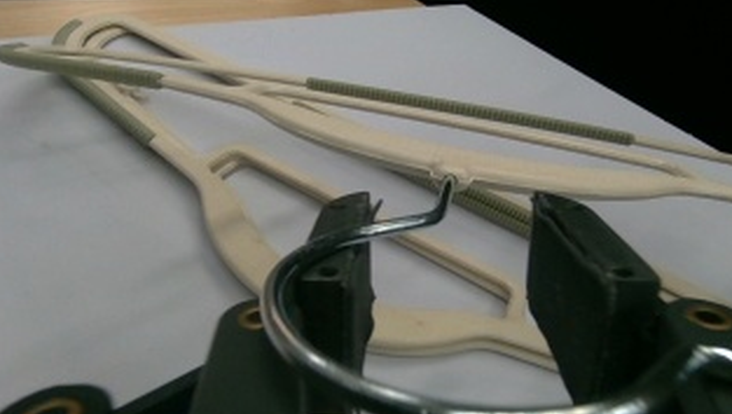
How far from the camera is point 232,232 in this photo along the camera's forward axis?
20.4 centimetres

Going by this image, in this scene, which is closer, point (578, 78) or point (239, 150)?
point (239, 150)

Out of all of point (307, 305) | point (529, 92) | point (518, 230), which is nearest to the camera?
point (307, 305)

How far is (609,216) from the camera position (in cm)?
29.5

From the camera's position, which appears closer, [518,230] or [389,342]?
[389,342]

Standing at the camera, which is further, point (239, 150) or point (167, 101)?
point (167, 101)

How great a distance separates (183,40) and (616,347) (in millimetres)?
308

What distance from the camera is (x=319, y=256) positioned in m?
0.080

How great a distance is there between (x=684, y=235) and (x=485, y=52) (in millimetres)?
237

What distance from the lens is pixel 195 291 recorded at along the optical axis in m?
0.186

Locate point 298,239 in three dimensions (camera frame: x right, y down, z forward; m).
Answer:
(-0.028, 0.014, 0.218)

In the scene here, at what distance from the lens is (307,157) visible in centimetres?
26.4

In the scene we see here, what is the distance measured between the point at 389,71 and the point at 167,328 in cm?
25.4

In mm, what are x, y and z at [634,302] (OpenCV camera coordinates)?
(39, 14, 71)

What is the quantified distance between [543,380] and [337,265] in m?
0.148

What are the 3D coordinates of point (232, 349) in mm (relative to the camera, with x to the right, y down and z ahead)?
(-18, 19, 69)

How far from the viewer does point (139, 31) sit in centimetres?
30.4

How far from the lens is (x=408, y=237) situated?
22.9cm

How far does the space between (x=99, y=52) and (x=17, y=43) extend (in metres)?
0.054

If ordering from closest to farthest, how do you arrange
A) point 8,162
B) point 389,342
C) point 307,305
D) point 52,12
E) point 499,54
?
point 307,305
point 389,342
point 8,162
point 52,12
point 499,54

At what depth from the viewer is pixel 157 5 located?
400mm

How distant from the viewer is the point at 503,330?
0.197 m

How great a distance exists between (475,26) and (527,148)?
8.69 inches
